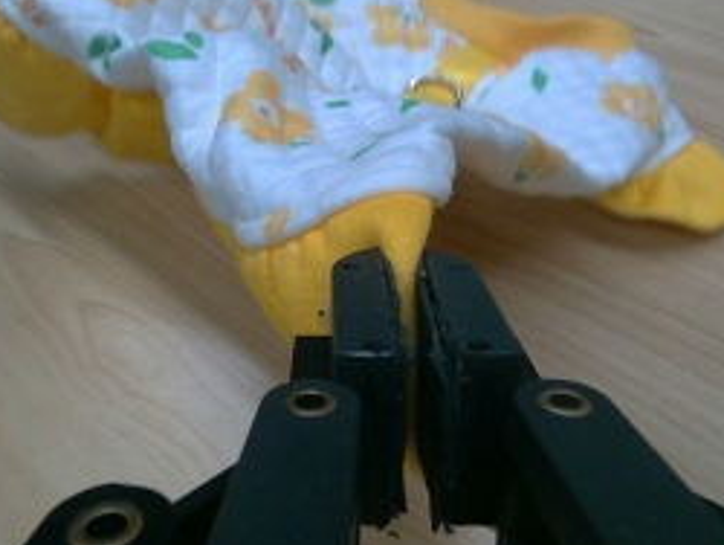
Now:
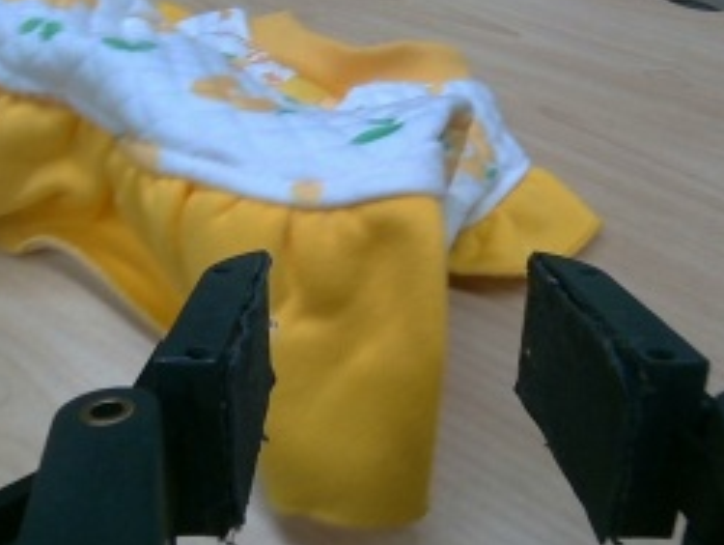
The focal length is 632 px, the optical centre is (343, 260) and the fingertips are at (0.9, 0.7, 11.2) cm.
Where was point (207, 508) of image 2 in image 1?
[379, 498]
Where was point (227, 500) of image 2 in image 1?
[394, 490]
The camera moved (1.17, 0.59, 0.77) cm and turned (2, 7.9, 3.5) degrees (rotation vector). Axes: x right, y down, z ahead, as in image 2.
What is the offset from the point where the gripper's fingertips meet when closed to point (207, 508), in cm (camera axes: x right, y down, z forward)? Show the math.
In image 1: (379, 498)
Lens distortion: small
Without the rotation = (379, 498) rotated by (-2, -7.9, -3.5) degrees = (307, 524)
Shift in x = 307 - 207 = 100 px
Pixels from centre = 307 - 343 = -36 px
Depth = (focal length × move right - pixels from centre × move ahead) / shift = (632 × 1.17 - (-36) × 0.77) / 100 = (739.44 - (-27.72)) / 100 = 767.16 / 100 = 7.7 cm
Right of the camera = (x - centre x) × depth / focal length = (207 - 343) × 7.7 / 632 = -1.7 cm
Down from the camera = (y - centre y) × depth / focal length = (508 - 260) × 7.7 / 632 = 3.0 cm
From the fingertips = (right, down, depth) - fingertips = (-1.7, 3.0, 7.7) - (0.9, 0.7, 11.2) = (-2.6, 2.3, -3.5) cm
Between the fingers? maybe
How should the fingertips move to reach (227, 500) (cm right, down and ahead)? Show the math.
In image 1: (394, 490)
Lens distortion: small
Without the rotation = (394, 490) rotated by (-2, -7.9, -3.5) degrees = (322, 514)
Shift in x = 322 - 227 = 95 px
Pixels from centre = 322 - 343 = -21 px
Depth = (focal length × move right - pixels from centre × move ahead) / shift = (632 × 1.17 - (-21) × 0.77) / 95 = (739.44 - (-16.17)) / 95 = 755.61 / 95 = 8.0 cm
Right of the camera = (x - centre x) × depth / focal length = (227 - 343) × 8.0 / 632 = -1.5 cm
Down from the camera = (y - centre y) × depth / focal length = (500 - 260) × 8.0 / 632 = 3.0 cm
From the fingertips = (right, down, depth) - fingertips = (-1.5, 3.0, 8.0) - (0.9, 0.7, 11.2) = (-2.4, 2.3, -3.2) cm
Between the fingers? maybe
